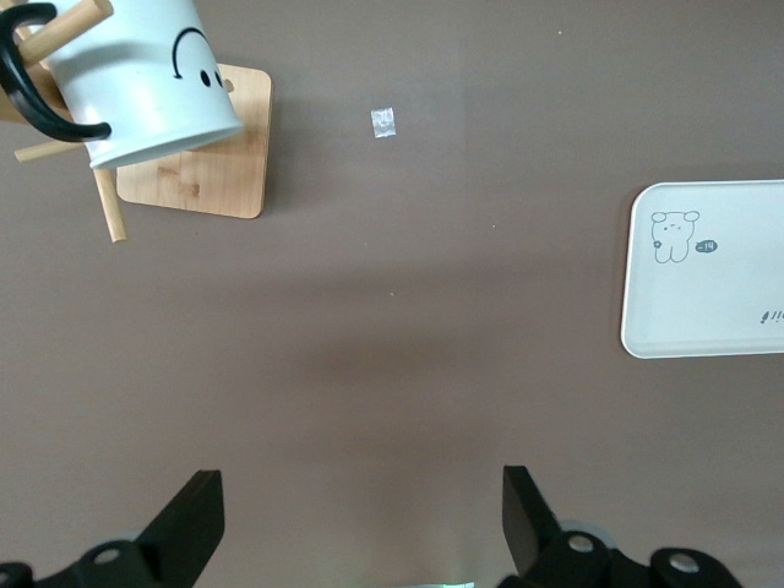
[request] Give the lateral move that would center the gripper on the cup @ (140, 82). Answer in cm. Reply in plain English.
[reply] Lining my fingers up with the cup @ (140, 82) takes a sideways move of 12.8 cm to the left.
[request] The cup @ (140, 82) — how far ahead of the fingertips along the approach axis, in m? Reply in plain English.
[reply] Along where the gripper points, the separation between its tips and the cup @ (140, 82) is 0.104 m.
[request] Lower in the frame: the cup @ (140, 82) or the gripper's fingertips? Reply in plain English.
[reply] The gripper's fingertips are lower in the frame.
